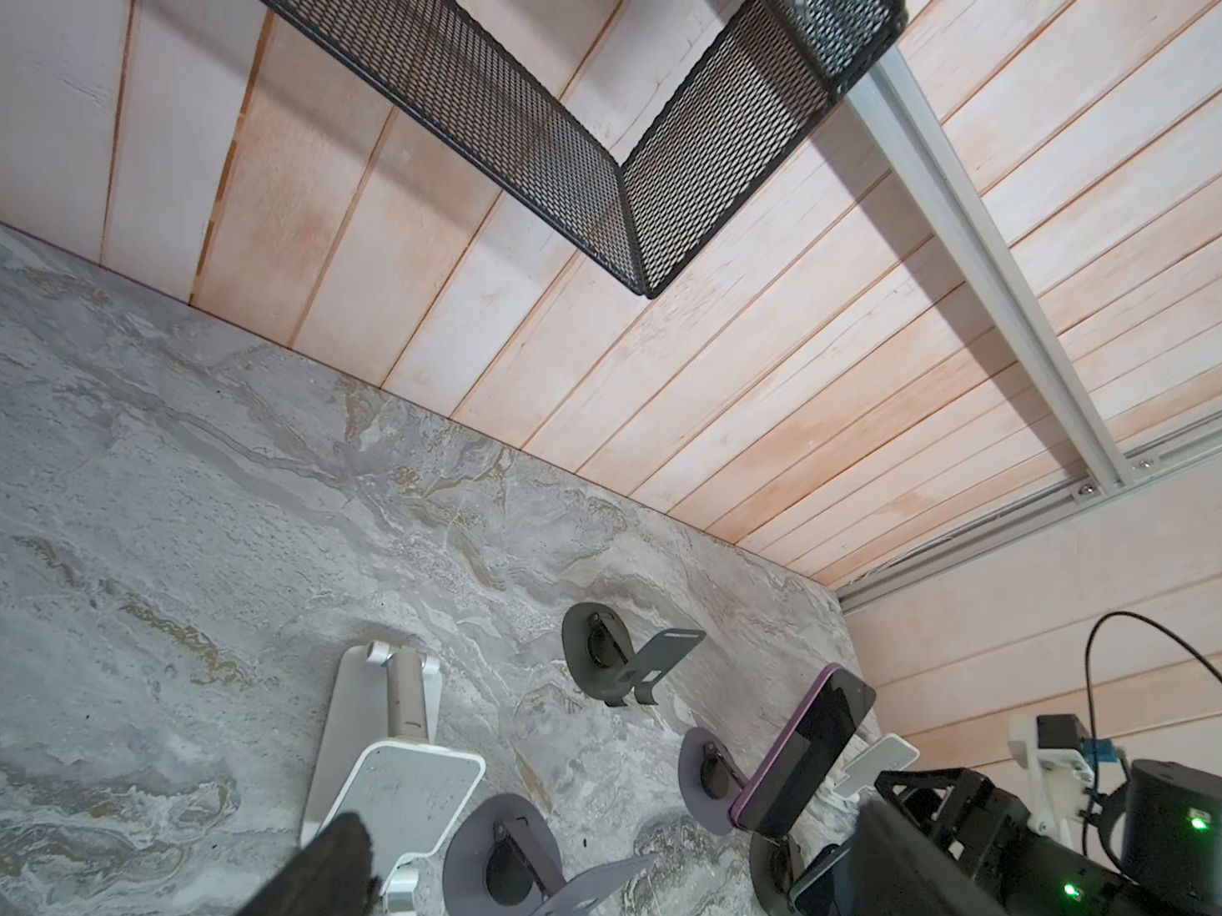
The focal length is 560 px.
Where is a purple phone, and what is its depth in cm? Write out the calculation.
Location: (835, 707)
Opposite edges: (752, 831), (854, 676)
Span in pixels = sqrt((854 - 752)^2 + (831 - 676)^2) = 186 px
Actual span: about 14.5 cm
Depth = focal length * actual span / span in pixels = 560 * 14.5 / 186 = 43.7 cm
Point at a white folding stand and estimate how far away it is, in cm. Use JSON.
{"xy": [395, 780], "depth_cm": 27.7}
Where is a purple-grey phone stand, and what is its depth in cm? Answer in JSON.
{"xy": [512, 894], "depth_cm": 35.3}
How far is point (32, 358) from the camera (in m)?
0.31
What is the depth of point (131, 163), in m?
0.33
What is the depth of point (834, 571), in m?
0.89
